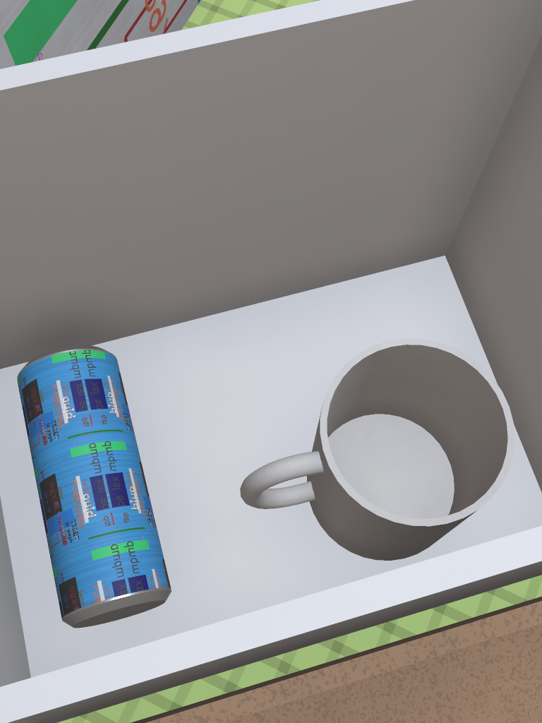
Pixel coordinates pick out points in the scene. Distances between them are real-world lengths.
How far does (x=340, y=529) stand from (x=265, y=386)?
0.10 m

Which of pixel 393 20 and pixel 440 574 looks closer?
pixel 440 574

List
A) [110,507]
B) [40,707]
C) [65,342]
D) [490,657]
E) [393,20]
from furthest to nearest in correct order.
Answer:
[65,342] → [490,657] → [110,507] → [393,20] → [40,707]

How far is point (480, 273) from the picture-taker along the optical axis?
0.45m

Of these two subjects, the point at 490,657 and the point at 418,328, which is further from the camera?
the point at 418,328

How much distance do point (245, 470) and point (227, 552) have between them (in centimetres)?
4.5

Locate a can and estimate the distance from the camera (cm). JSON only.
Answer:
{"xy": [91, 487], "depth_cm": 38.9}

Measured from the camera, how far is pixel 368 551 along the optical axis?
41.0 centimetres

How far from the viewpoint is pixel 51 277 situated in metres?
0.39

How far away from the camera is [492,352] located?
461 millimetres

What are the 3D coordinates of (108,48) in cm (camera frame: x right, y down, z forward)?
(-5.5, -10.6, 27.8)

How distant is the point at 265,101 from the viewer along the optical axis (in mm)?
315

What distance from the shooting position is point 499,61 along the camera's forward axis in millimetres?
333

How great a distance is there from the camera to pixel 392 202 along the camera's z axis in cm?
41.7

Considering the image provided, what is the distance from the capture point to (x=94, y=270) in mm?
395

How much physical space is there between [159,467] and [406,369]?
0.15 metres

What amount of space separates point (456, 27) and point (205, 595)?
0.957 feet

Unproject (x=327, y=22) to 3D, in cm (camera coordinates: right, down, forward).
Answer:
(2.0, -11.8, 28.5)
